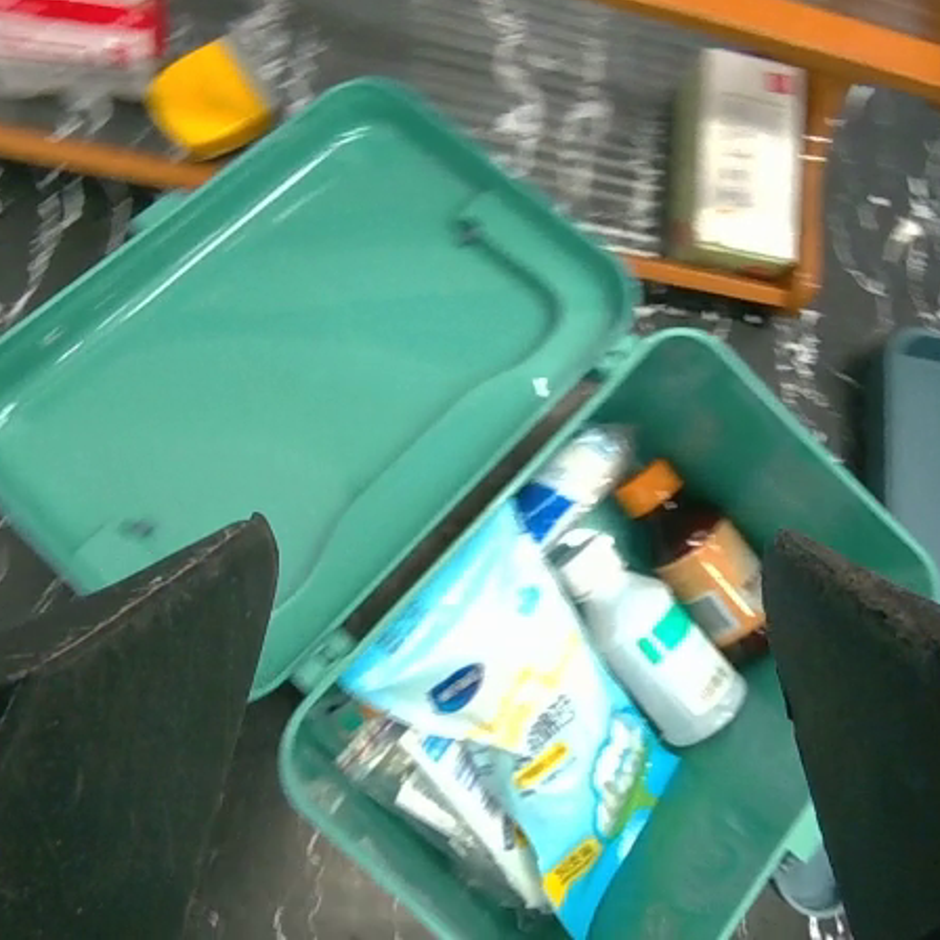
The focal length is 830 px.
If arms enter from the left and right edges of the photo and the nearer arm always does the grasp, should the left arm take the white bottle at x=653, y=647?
no
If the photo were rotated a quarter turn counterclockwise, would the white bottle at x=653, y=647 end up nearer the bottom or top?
top
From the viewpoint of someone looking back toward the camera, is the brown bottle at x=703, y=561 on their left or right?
left
